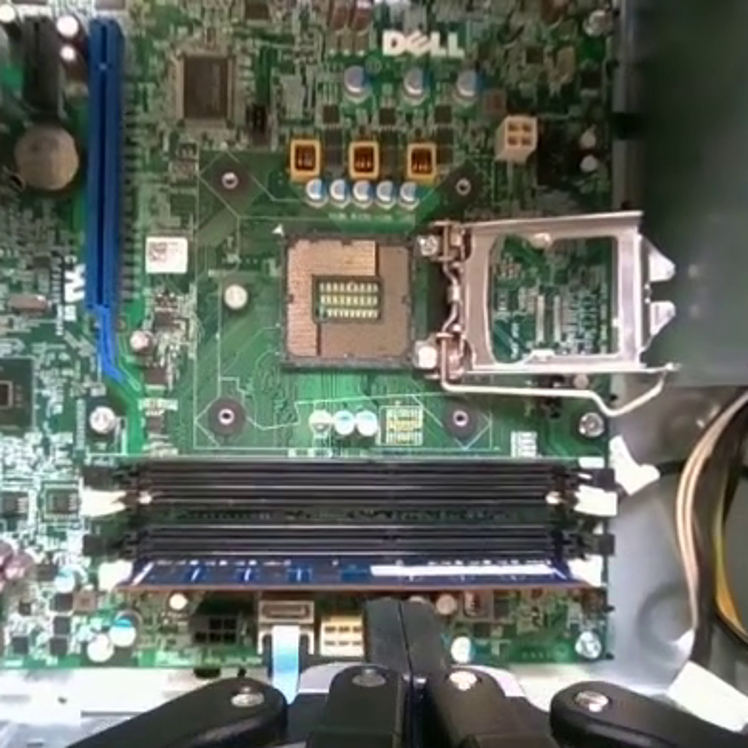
Operator: With a gradient filter shading the upper part of the frame, which of the ram or the processor socket receives heavier shading?
Robot: the processor socket
Operator: If the photo were rotated 90 degrees clockwise, which would be further left: the ram or the processor socket?
Robot: the ram
